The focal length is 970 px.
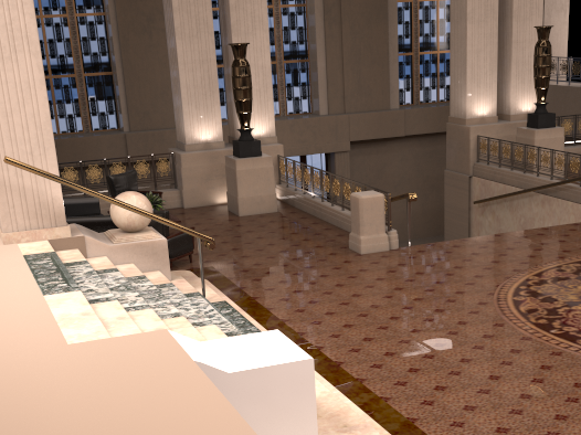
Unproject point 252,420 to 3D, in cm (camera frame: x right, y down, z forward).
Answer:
(-29, 150, 719)

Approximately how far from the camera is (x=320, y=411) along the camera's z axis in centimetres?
794

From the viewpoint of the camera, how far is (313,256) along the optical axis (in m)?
14.0

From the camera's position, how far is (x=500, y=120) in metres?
20.7

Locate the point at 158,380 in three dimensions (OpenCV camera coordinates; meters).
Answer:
(-0.90, 1.09, 6.56)

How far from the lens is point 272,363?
721cm

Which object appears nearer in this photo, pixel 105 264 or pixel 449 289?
pixel 105 264

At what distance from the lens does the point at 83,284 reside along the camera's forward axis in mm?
9789

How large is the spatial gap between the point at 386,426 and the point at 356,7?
19554 millimetres

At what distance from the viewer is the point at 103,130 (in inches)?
989

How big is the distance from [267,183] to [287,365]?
401 inches

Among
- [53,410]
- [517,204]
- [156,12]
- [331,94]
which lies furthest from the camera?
[331,94]

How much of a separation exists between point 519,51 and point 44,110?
11942mm

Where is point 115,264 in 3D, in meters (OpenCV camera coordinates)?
(-2.05, 0.56, 11.60)

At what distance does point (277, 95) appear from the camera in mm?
26505

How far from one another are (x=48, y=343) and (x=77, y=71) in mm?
18034

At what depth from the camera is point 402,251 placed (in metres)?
14.0

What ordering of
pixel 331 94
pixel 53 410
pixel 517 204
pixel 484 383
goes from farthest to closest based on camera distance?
pixel 331 94
pixel 517 204
pixel 484 383
pixel 53 410

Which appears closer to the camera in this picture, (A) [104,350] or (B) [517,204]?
(A) [104,350]

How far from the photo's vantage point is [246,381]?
7123mm

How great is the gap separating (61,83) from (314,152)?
6.42 metres

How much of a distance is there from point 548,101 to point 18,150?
17934 mm

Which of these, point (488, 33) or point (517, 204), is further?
point (488, 33)
